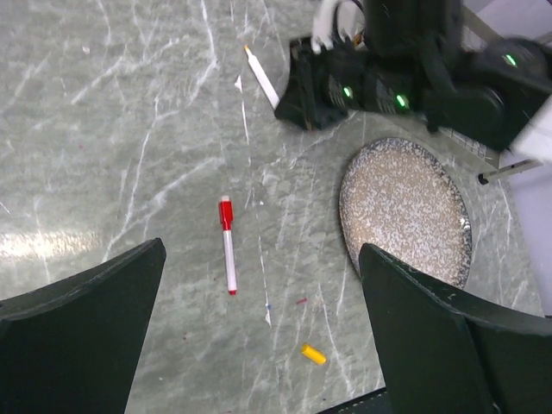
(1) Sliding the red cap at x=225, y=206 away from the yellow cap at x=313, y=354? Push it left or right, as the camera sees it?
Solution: left
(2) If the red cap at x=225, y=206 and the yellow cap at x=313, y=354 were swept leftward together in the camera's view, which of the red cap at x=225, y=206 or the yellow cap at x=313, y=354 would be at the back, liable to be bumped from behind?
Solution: the yellow cap
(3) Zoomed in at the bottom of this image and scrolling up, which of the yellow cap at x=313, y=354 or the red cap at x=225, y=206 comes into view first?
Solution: the yellow cap
